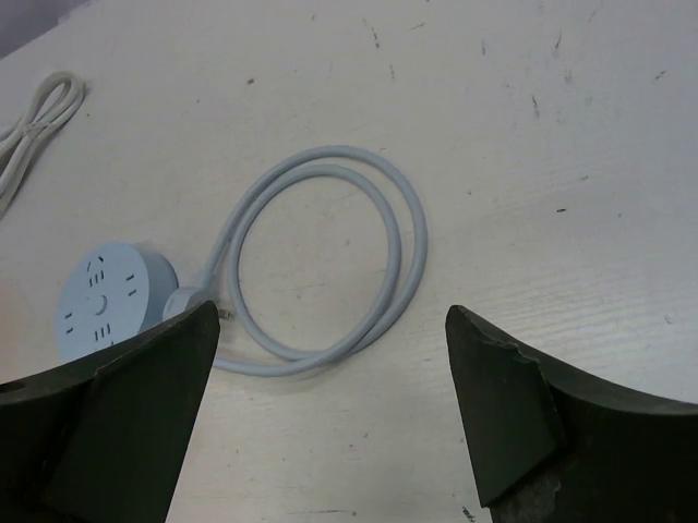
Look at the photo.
> How much distance separates the camera from the surface at (289, 128) (inches)? Roughly is fine.
Close to 13 inches.
> How much distance separates the camera from the surface at (575, 316) (inches)? Roughly is fine.
Close to 9 inches.
> How much distance separates the camera from the round hub at (109, 294) (inches)? Roughly is fine.
Close to 12 inches.
> How much distance separates the camera from the surface at (653, 169) (inches)? Roughly is fine.
Close to 9 inches.
> How much distance separates the camera from the surface at (522, 479) (inches)? Roughly is fine.
Close to 3 inches.
